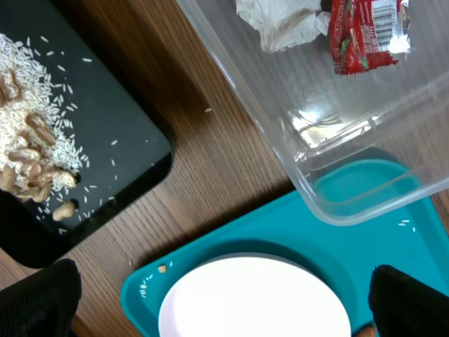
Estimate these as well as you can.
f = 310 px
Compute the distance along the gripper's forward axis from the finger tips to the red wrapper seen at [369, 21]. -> The red wrapper seen at [369, 21] is 14.5 centimeters ahead.
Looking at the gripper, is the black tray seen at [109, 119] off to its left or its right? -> left
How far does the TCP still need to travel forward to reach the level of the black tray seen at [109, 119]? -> 17.8 centimeters or so.
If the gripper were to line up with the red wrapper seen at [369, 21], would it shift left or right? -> The answer is right.
